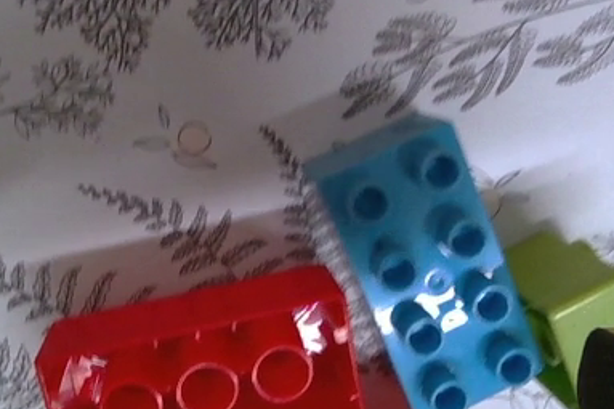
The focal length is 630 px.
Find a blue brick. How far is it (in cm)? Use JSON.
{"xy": [433, 268], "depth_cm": 13.6}
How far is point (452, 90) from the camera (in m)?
0.15
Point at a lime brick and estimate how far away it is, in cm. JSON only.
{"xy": [577, 300], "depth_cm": 12.8}
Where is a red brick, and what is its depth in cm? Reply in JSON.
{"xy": [207, 379], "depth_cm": 13.1}
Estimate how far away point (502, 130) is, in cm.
15.3
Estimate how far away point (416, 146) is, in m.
0.13
